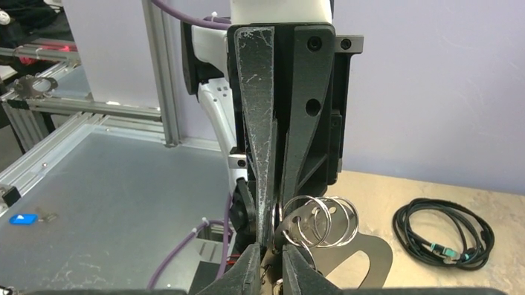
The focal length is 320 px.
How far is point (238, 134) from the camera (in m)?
0.223
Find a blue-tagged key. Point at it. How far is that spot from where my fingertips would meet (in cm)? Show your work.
Where the fingertips would meet: pixel (271, 240), depth: about 14.8 cm
Blue-tagged key: pixel (25, 218), depth: about 56.7 cm
Forward = object depth - fingertip depth = 56.7 - 14.8 = 41.9 cm
Right of the fingertips: about -44.3 cm
Down from the fingertips: about 3.8 cm
Distance = sqrt(forward^2 + right^2 + down^2) = sqrt(41.9^2 + (-44.3)^2 + 3.8^2) = 61.1 cm
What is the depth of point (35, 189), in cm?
63.1
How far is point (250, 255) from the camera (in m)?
0.112
